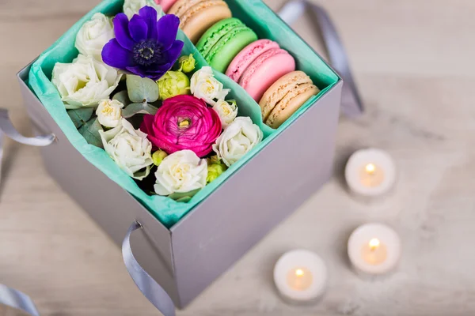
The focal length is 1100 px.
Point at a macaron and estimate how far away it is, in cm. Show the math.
Location: (260, 66)
Opposite edges: (233, 80), (288, 53)
Span in the image = √((288 − 233)² + (80 − 53)²) = 61 px
Actual span ≈ 4.3 cm
Distance = focal length × actual span / span in the image = 1100 × 4.3 / 61 = 77.5 cm
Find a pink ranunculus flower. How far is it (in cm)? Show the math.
Location: (183, 126)
Opposite edges: (142, 125), (221, 126)
Span in the image = √((221 − 142)² + (126 − 125)²) = 79 px
Actual span ≈ 5.3 cm
Distance = focal length × actual span / span in the image = 1100 × 5.3 / 79 = 73.8 cm
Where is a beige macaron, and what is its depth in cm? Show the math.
Location: (286, 97)
Opposite edges: (263, 119), (309, 77)
Span in the image = √((309 − 263)² + (119 − 77)²) = 62 px
Actual span ≈ 4.4 cm
Distance = focal length × actual span / span in the image = 1100 × 4.4 / 62 = 78.1 cm
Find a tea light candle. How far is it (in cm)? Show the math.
Location: (301, 276)
Opposite edges: (277, 262), (324, 290)
Span in the image = √((324 − 277)² + (290 − 262)²) = 55 px
Actual span ≈ 4.1 cm
Distance = focal length × actual span / span in the image = 1100 × 4.1 / 55 = 82.0 cm
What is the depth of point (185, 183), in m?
0.722
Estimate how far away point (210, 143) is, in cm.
74.4
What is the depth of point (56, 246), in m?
0.840
